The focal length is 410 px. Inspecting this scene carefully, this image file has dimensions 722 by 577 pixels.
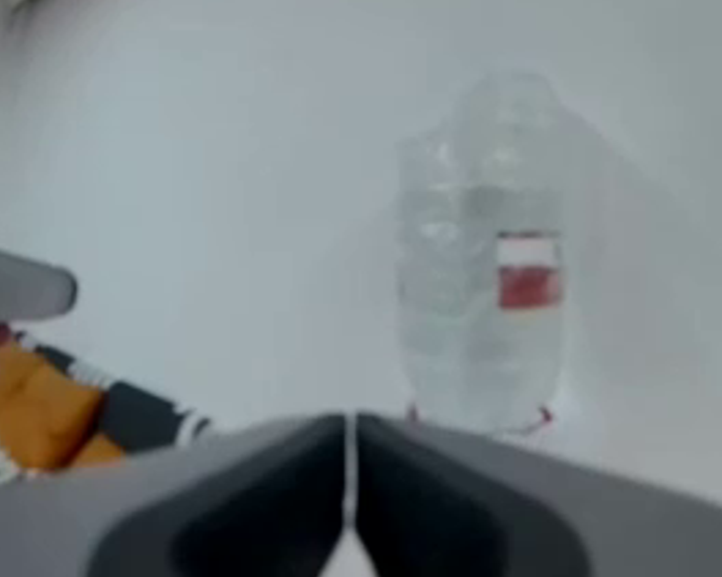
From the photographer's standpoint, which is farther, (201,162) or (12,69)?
(12,69)

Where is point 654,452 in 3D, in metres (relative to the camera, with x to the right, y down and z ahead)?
(0.512, 0.304, 0.634)

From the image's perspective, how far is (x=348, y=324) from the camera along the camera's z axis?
91.2 centimetres

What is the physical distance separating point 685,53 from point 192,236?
4.149 ft

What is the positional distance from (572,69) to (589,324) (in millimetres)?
464

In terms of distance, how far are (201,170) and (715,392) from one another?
4.306ft

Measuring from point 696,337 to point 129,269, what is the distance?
1.562 m

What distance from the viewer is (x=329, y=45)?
2.918 feet

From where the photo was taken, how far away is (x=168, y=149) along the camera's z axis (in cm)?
119.9

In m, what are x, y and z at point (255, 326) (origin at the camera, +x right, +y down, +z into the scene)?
(-0.269, 0.102, 1.046)

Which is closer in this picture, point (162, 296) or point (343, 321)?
point (343, 321)

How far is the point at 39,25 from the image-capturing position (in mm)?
1917

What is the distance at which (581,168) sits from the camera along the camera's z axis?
662mm

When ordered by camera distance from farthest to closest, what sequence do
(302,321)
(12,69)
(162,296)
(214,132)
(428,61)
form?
(12,69), (162,296), (214,132), (302,321), (428,61)

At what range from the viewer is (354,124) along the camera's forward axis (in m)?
0.873

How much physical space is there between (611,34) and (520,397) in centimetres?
65.7

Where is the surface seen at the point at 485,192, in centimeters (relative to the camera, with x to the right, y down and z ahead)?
(16.2, -12.0, 50.8)

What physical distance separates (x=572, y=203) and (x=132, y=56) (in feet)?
5.299

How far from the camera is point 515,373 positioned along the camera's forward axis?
0.527 meters

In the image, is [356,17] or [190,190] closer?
[356,17]

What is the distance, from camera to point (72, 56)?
1.610 m

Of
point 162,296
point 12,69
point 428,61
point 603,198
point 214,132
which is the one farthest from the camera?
point 12,69

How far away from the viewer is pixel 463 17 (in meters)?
0.729
